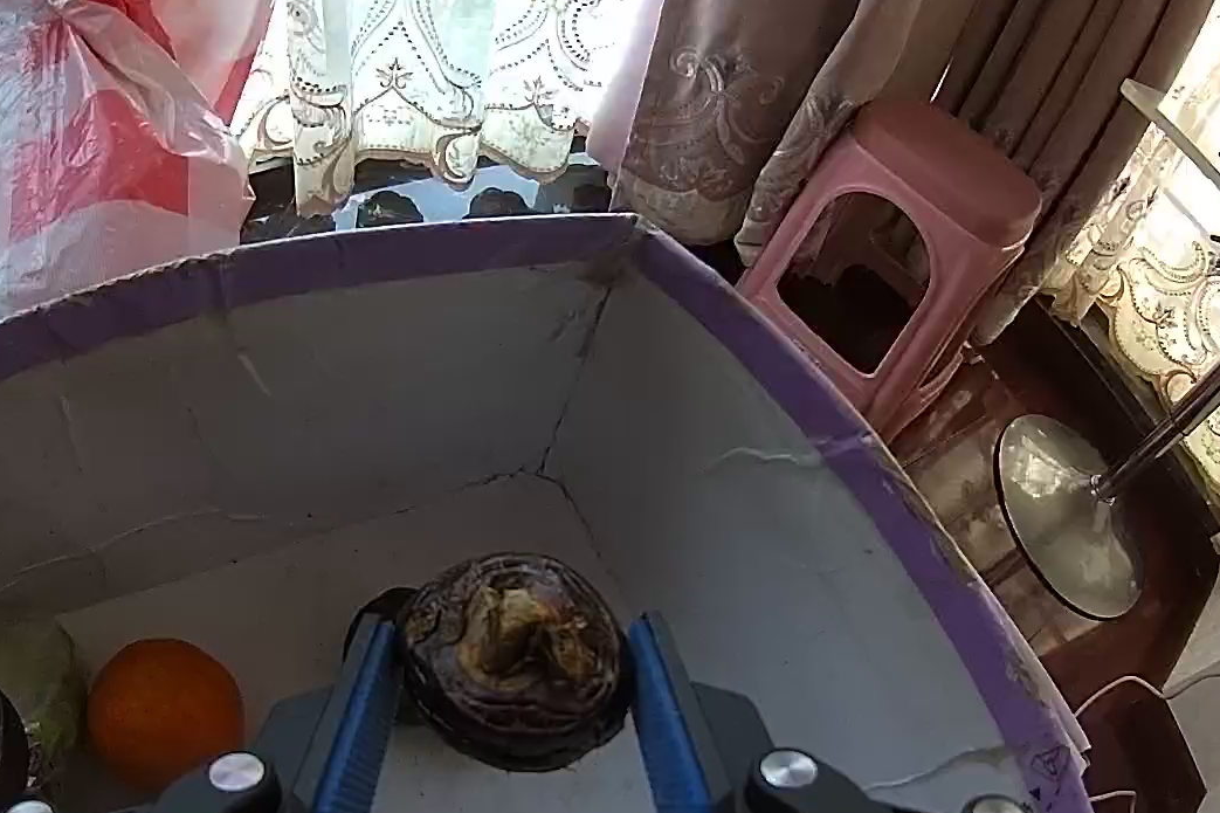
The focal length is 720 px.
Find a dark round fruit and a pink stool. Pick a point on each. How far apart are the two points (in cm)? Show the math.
Dark round fruit: at (508, 641), depth ≈ 10.8 cm
Pink stool: at (970, 204), depth ≈ 72.2 cm
Gap across the image ≈ 65.9 cm
Depth gap = 72.2 − 10.8 = 61.4 cm
Distance = √(gap across the image² + depth gap²) = √(65.9² + 61.4²) = 90.1 cm
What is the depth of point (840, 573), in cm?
15.7
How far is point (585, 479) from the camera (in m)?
0.242
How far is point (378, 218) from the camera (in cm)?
107.5
